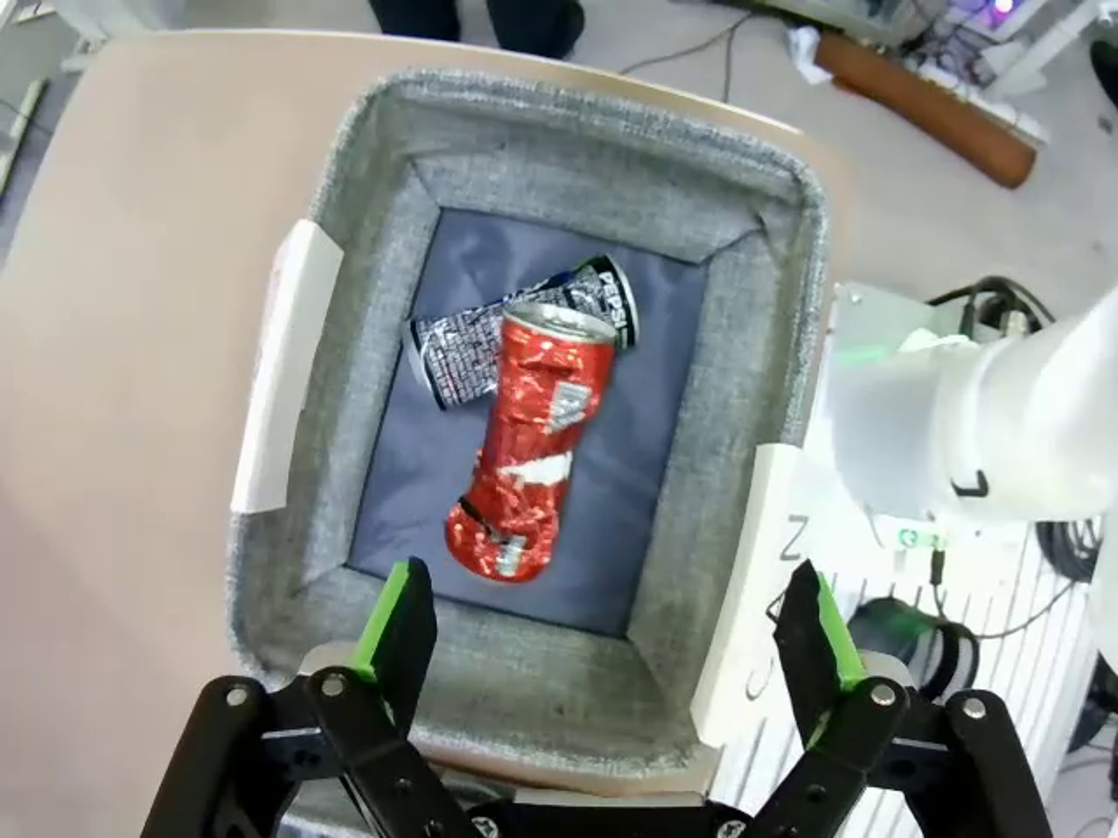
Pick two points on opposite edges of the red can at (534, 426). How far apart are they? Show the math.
Physical size ≈ 13.1 cm
Opposite edges: (492, 578), (567, 309)
Size in pixels = √((567 − 492)² + (578 − 309)²) = 279 px
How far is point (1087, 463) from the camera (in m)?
0.231
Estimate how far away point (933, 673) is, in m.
0.417
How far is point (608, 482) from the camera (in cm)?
34.1
